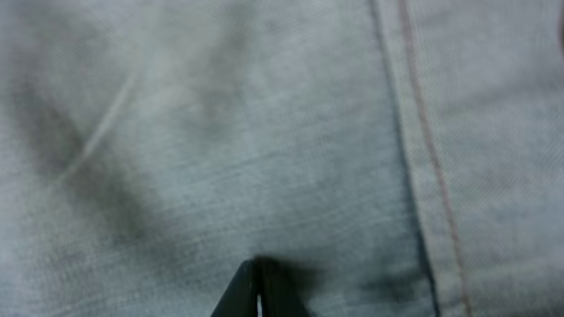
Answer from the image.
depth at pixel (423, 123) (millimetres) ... 82
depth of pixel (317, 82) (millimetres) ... 84
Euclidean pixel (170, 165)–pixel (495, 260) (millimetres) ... 93
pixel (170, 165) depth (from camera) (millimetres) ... 98
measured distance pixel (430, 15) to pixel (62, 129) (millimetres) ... 114
